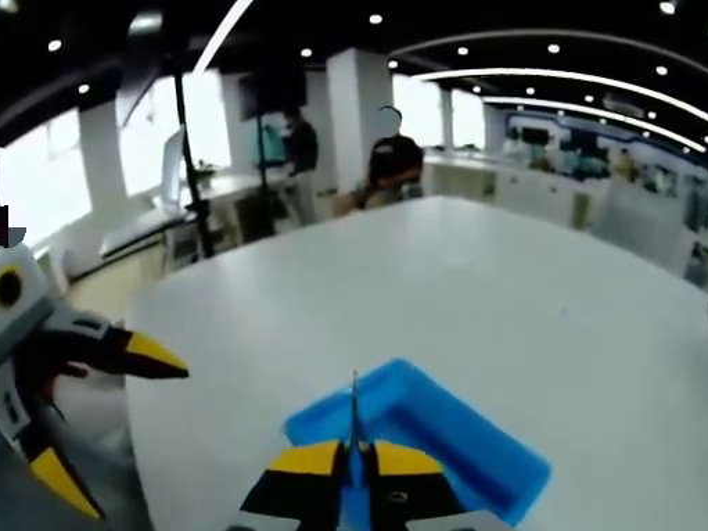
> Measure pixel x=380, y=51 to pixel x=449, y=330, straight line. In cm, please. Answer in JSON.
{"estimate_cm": 420}
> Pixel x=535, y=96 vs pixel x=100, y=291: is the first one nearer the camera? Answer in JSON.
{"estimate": false}
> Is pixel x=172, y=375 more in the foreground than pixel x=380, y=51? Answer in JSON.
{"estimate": true}
